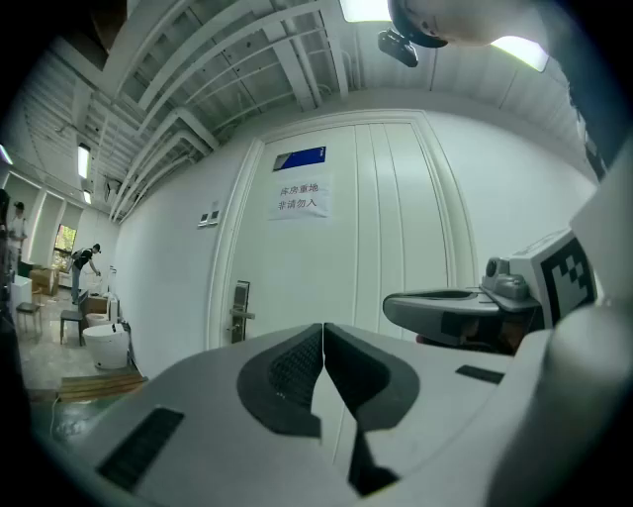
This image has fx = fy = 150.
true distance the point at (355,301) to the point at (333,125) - 0.912 metres
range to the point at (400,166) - 0.532 metres
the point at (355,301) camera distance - 0.462 metres
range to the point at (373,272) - 0.469 metres
